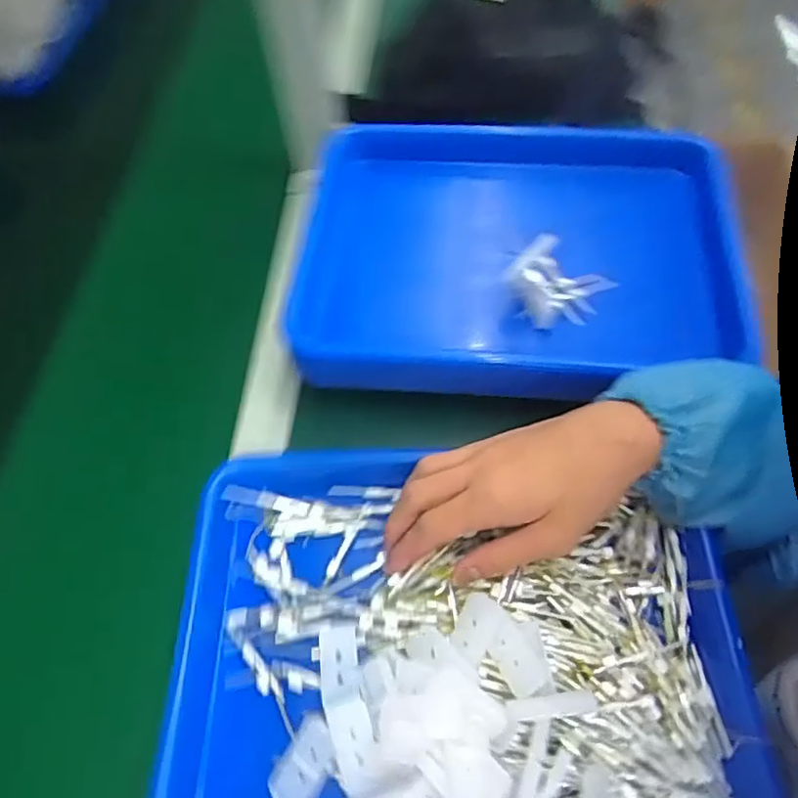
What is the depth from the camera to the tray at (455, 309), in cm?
51.6
